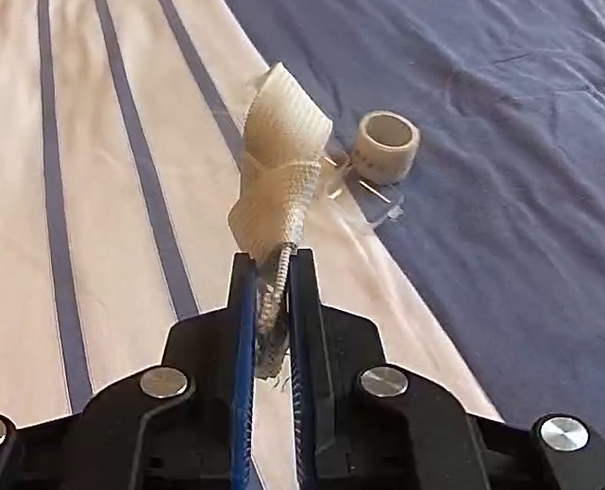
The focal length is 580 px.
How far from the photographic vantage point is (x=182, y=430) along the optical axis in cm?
7.4

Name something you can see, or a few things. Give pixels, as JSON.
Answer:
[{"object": "white gauze strip", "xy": [279, 168]}]

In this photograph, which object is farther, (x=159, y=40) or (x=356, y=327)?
(x=159, y=40)

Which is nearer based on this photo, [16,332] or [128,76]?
[16,332]

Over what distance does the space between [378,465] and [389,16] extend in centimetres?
42.4

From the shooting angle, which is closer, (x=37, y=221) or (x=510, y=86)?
(x=37, y=221)

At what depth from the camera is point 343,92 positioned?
0.364 m

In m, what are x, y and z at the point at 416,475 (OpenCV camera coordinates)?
(0.013, 0.027, 0.062)

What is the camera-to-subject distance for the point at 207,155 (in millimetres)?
317

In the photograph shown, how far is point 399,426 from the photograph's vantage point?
0.073 meters

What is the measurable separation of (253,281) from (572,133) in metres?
0.309

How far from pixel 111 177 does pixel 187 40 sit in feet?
0.484

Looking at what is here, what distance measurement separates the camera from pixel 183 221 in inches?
11.27

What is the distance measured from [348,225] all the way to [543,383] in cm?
12.2

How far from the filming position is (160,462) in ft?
0.226

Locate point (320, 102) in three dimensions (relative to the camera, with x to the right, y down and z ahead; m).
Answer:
(0.011, -0.089, 0.356)

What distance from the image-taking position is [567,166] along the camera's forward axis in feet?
1.048

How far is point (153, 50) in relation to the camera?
1.272 feet
